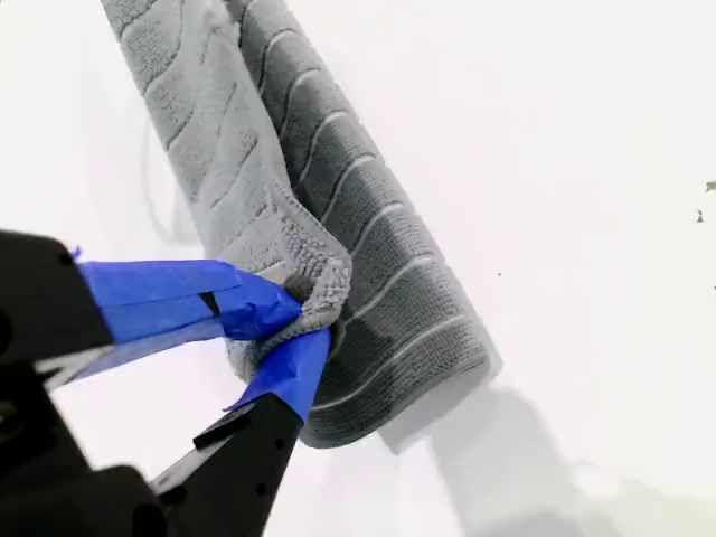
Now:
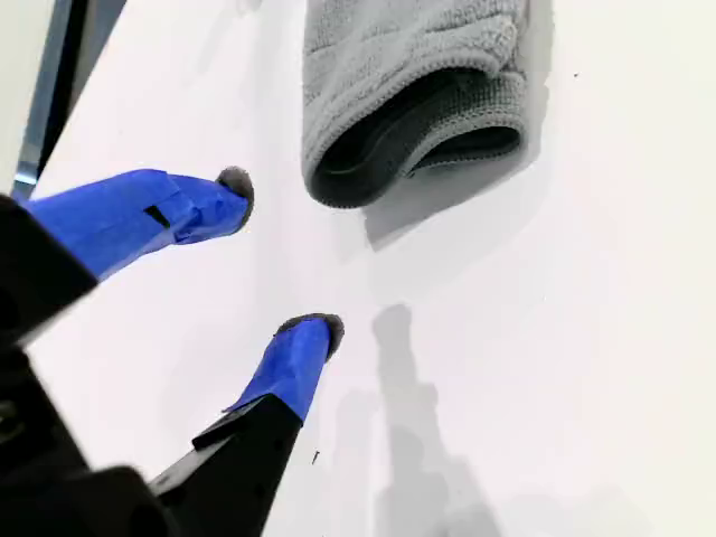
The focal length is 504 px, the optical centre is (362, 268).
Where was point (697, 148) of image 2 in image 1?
[611, 320]
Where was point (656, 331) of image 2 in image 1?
[642, 463]
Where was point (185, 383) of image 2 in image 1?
out of view
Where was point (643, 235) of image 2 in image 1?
[601, 391]
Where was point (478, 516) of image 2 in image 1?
out of view
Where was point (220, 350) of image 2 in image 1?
out of view
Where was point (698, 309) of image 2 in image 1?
[664, 440]
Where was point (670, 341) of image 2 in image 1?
[655, 469]
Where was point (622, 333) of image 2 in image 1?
[619, 470]
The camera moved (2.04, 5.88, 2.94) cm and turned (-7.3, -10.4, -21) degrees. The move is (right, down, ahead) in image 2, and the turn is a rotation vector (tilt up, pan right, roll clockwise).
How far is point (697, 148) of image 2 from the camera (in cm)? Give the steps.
Same point in image 1: (611, 320)
Lens distortion: small
Corrected for the turn = (611, 320) rotated by (7.3, 10.4, 21) degrees = (701, 370)
Shift in y = 370 - 148 = 222 px
Pixels from centre = 370 - 268 = 102 px
Depth = (focal length * move down - pixels from centre * move ahead) / shift = (504 * 5.88 - 102 * 2.94) / 222 = (2963.52 - 299.88) / 222 = 2663.64 / 222 = 12.0 cm
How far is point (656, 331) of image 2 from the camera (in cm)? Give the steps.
Same point in image 1: (642, 463)
Lens distortion: small
Corrected for the turn = (642, 463) rotated by (7.3, 10.4, 21) degrees = (667, 518)
Shift in y = 518 - 331 = 187 px
Pixels from centre = 518 - 268 = 250 px
Depth = (focal length * move down - pixels from centre * move ahead) / shift = (504 * 5.88 - 250 * 2.94) / 187 = (2963.52 - 735) / 187 = 2228.52 / 187 = 11.9 cm
